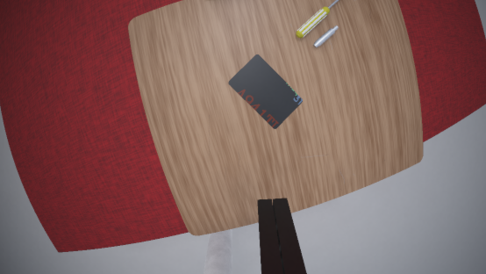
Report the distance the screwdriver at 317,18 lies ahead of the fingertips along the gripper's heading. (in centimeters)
~16.2 cm
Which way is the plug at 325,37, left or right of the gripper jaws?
Right
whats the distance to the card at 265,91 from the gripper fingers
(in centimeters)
~16.6 cm
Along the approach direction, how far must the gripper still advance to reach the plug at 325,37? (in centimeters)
~16.2 cm
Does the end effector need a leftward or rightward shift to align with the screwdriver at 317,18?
Right
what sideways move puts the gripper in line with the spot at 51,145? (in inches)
Left by 13.8 in
